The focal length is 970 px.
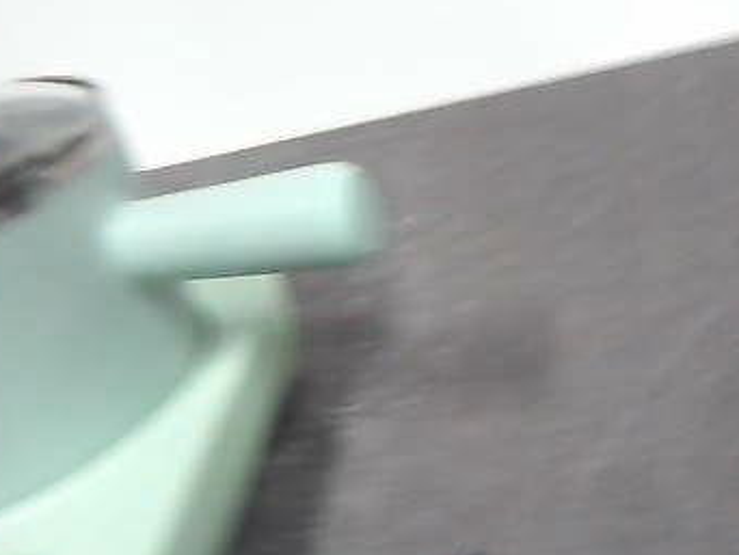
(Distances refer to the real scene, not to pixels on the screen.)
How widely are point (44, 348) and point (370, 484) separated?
12.4cm

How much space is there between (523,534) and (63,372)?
154mm

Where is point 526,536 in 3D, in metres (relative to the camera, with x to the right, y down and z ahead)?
(0.051, 0.084, 0.308)

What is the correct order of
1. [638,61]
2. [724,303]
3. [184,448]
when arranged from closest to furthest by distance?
[184,448]
[724,303]
[638,61]

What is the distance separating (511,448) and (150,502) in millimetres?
131

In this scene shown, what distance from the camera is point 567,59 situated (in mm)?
702

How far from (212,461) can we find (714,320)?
0.206 m

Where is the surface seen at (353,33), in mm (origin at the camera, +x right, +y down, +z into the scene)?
(-11, -173, 717)

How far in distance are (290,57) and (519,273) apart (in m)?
0.335

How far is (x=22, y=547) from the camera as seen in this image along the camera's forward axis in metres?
0.289

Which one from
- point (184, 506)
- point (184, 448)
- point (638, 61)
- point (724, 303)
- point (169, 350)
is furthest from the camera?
point (638, 61)

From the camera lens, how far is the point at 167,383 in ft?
1.105

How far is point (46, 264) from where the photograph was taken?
298 millimetres

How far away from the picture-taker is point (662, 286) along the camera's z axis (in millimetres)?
416

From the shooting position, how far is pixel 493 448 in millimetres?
352

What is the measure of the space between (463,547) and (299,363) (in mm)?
157

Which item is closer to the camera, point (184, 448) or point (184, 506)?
point (184, 506)

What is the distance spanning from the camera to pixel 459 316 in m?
0.444

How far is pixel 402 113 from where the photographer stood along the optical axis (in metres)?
0.735

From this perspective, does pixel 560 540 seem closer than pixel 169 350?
Yes

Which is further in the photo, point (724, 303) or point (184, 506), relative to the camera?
point (724, 303)

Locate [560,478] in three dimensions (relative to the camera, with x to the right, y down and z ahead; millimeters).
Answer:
(66, 69, 327)

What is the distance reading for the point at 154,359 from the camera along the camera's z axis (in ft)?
1.087
